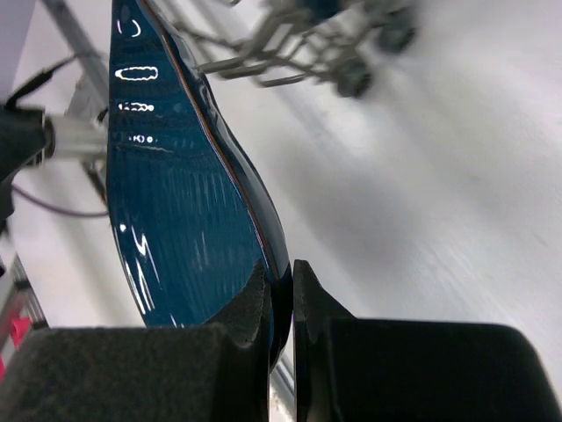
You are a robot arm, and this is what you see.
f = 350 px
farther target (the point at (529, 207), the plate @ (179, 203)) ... point at (529, 207)
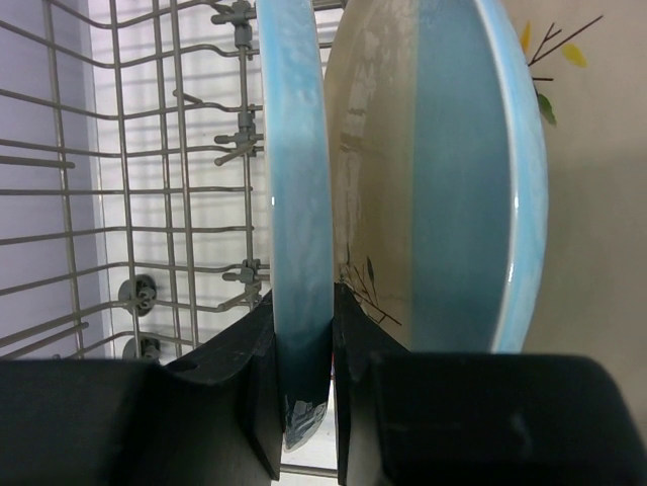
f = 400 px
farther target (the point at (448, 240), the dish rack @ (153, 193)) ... dish rack @ (153, 193)
